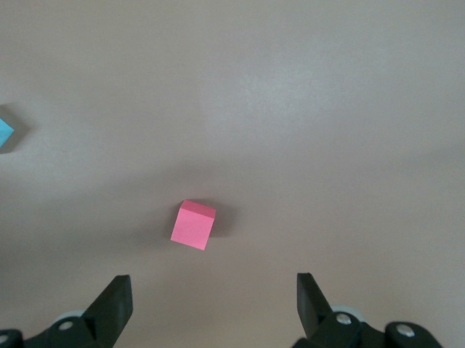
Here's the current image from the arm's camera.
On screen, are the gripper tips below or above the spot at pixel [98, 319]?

Above

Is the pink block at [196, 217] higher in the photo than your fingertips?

Yes

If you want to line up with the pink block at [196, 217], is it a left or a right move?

Left

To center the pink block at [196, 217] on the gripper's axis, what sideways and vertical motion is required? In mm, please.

48 millimetres left; 44 millimetres down

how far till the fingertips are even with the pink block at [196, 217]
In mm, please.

Approximately 293 millimetres

